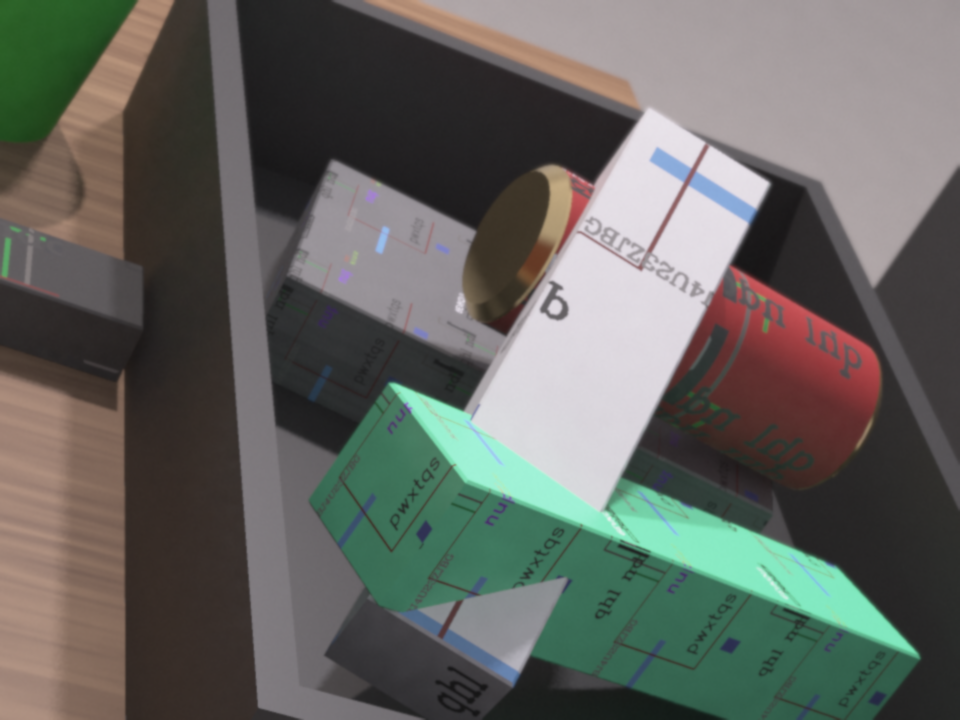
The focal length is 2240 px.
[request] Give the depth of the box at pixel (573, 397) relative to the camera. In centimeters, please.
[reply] ~60.6cm
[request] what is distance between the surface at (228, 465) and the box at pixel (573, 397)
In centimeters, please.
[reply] ~10.3cm
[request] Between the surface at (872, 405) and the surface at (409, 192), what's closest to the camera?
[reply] the surface at (872, 405)
